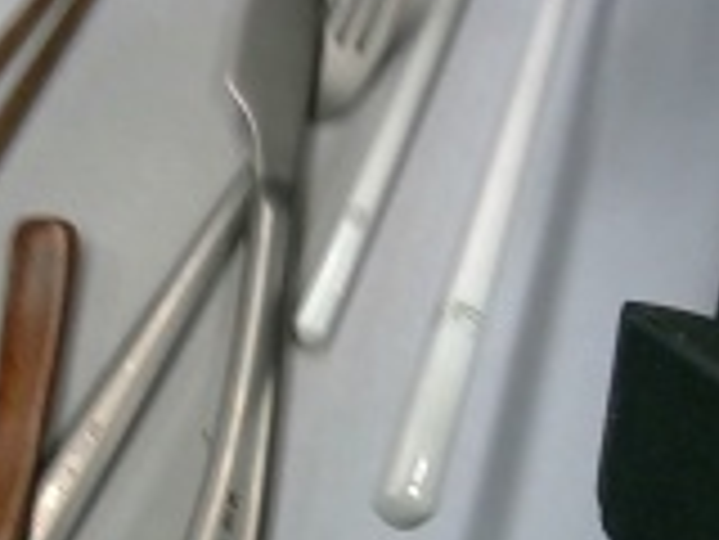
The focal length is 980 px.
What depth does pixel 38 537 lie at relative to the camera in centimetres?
19.1

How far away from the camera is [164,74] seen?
0.254m

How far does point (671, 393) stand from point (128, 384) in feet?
0.461

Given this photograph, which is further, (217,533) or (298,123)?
(298,123)

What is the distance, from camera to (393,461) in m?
0.212

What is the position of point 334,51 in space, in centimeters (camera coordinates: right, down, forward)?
(-0.7, -5.7, 25.8)

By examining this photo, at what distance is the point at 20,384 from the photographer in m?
0.200

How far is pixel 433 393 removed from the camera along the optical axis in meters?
0.221

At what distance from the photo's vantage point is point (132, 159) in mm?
240

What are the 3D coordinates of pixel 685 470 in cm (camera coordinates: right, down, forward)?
(2.9, 1.8, 9.3)

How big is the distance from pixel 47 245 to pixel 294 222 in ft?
0.193

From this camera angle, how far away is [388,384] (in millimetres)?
220

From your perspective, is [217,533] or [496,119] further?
[496,119]

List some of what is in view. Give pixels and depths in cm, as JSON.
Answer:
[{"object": "wooden spoon", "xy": [6, 501], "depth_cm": 18.8}]

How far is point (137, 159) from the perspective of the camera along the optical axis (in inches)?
9.45

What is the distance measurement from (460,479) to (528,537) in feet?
0.058

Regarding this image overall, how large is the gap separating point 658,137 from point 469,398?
0.297ft

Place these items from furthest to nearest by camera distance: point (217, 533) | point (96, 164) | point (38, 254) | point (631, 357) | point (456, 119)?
point (456, 119), point (96, 164), point (38, 254), point (217, 533), point (631, 357)
